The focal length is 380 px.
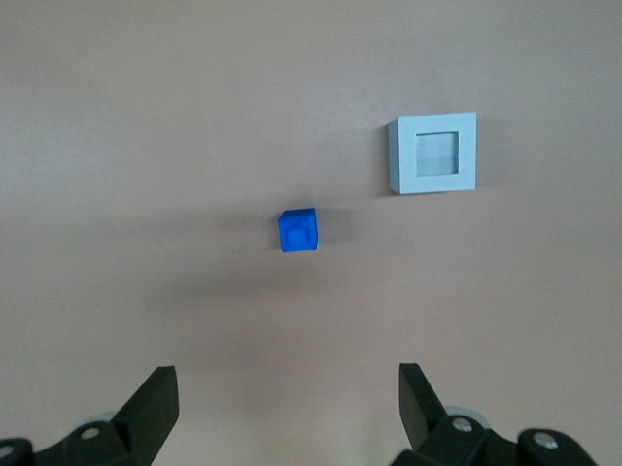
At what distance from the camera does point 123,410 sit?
0.106 m

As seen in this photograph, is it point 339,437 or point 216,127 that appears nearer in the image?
point 216,127

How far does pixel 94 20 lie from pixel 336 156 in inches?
14.73

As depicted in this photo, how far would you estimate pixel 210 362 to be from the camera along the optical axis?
0.597m

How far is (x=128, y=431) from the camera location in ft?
0.346

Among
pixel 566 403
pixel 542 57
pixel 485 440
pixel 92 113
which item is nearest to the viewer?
pixel 485 440

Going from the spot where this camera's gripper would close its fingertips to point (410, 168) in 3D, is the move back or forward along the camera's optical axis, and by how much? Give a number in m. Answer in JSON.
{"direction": "forward", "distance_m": 0.292}

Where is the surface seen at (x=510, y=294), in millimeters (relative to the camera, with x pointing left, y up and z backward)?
(-294, -92, -560)

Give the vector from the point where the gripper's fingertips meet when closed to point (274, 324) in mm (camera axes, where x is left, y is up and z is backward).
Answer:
(53, -88, -426)

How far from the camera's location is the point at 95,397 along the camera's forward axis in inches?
24.27

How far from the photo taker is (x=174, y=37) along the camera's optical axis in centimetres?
50.1

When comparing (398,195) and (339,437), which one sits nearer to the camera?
(398,195)

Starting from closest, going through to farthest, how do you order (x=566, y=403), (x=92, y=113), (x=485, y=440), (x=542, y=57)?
1. (x=485, y=440)
2. (x=542, y=57)
3. (x=92, y=113)
4. (x=566, y=403)

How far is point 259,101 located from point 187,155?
12.9cm

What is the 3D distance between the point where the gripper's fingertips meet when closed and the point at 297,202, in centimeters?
39.9

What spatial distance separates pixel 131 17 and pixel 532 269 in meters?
0.665

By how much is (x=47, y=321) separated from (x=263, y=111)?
0.478 metres

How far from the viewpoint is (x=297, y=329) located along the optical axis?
0.582 meters

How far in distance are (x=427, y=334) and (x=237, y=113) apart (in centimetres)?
43.2

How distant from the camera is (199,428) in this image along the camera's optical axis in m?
0.623

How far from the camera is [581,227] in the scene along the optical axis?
1.756 feet

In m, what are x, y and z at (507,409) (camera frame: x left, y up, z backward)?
(-0.311, -0.284, -0.599)

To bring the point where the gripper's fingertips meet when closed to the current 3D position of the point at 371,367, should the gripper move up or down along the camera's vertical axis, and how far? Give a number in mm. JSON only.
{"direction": "down", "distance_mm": 159}

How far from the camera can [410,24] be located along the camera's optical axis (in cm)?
48.9

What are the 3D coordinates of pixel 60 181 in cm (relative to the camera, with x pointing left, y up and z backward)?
(37.4, 7.8, -54.5)

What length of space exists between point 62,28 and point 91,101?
98 mm
